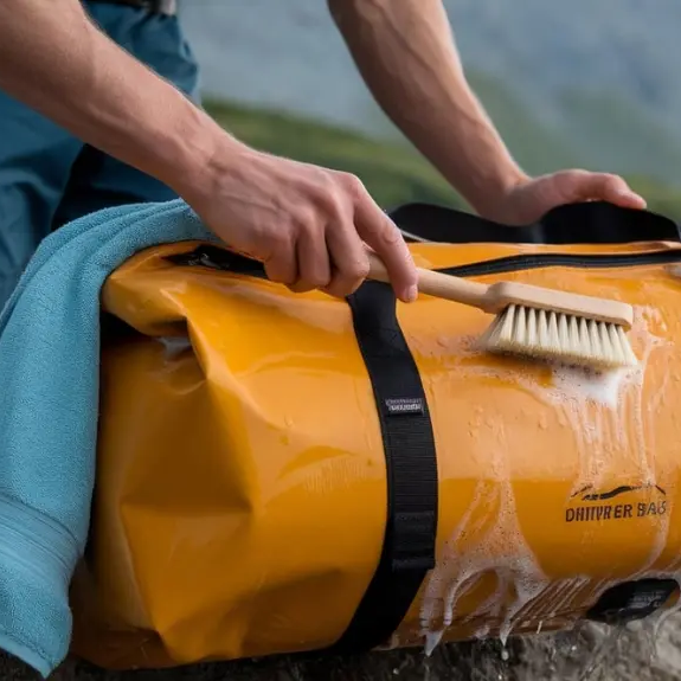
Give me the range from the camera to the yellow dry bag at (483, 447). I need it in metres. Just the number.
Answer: 1.31
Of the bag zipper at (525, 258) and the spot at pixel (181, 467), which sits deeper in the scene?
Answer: bag zipper at (525, 258)
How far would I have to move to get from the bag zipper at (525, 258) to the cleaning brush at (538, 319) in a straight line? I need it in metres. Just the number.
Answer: 0.10
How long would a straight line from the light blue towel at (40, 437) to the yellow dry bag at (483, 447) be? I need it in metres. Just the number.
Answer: 0.30
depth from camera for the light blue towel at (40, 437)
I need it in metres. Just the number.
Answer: 1.25
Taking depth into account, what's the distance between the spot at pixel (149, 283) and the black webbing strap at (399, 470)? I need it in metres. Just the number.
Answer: 0.21
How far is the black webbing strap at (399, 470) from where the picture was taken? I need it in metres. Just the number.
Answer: 1.27
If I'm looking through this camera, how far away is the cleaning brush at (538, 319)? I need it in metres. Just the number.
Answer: 1.37
